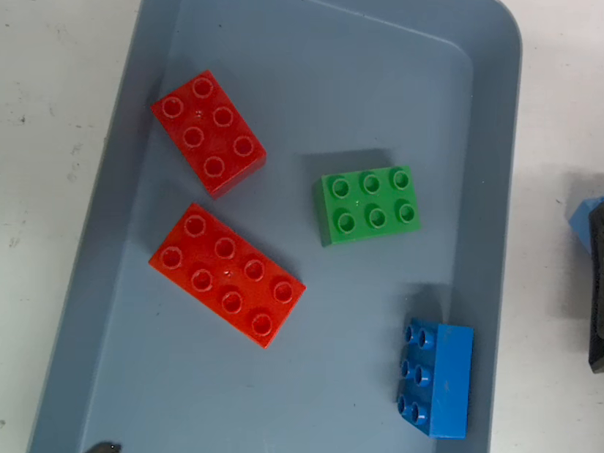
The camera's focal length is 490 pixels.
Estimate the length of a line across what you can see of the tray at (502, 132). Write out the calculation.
Real span ≈ 19.0 cm
Opposite edges: (82, 229), (499, 333)
Span in pixels = √((499 − 82)² + (333 − 229)²) = 430 px
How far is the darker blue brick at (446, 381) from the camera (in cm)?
23.8
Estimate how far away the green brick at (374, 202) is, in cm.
25.5
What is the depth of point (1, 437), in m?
0.208
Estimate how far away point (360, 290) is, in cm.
26.1
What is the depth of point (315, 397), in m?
0.247
